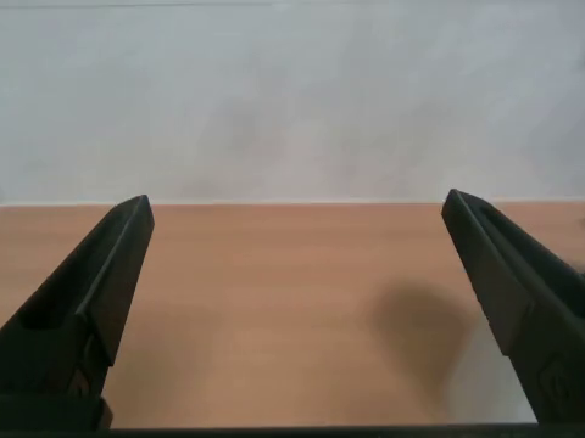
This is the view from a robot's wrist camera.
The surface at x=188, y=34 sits 67.1 centimeters from the camera.
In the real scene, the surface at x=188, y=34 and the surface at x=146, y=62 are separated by 9.1 centimeters, point to point.
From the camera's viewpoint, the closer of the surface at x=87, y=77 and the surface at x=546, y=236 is the surface at x=87, y=77.
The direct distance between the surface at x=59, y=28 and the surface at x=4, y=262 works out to 42.4 centimeters.
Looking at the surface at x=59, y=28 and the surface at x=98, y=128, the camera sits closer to the surface at x=59, y=28.
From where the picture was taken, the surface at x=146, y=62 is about 69.1 centimeters away.
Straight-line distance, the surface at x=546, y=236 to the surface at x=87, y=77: 94.8 centimeters.
